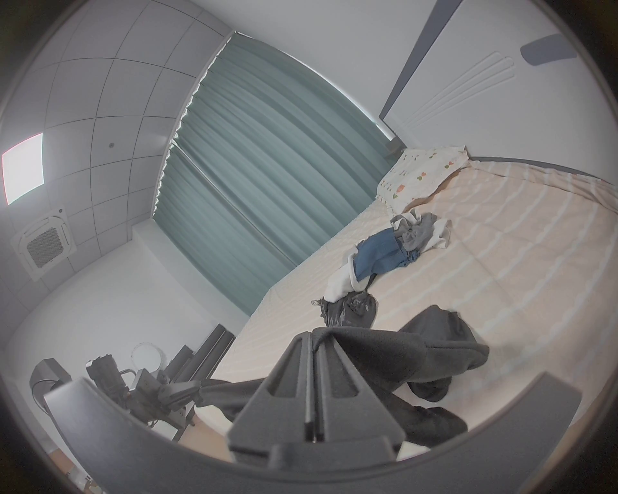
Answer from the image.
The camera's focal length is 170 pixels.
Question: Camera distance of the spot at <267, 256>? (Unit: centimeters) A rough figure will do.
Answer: Roughly 215 cm

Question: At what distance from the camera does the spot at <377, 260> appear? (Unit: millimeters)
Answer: Roughly 499 mm

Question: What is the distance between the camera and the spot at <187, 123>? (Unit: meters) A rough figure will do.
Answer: Roughly 1.57 m

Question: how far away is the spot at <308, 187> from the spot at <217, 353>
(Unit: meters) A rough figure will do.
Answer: Roughly 2.68 m

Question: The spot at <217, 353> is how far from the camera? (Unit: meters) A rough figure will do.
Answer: Roughly 2.10 m

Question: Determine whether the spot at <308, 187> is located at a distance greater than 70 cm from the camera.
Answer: Yes

